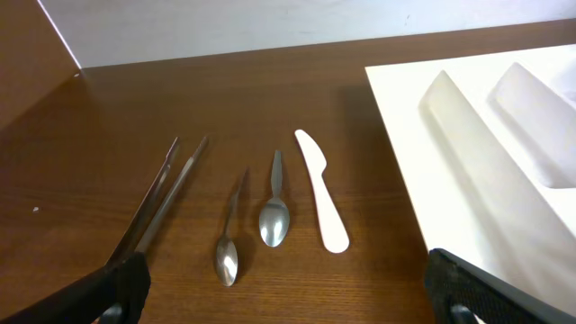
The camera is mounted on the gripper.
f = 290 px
the spoon at x=274, y=215 lateral side relative to the gripper	left
the white plastic knife at x=333, y=230 L/R of the gripper	right
fingers to the spoon at x=274, y=215 forward along the gripper's axis	0.151 m
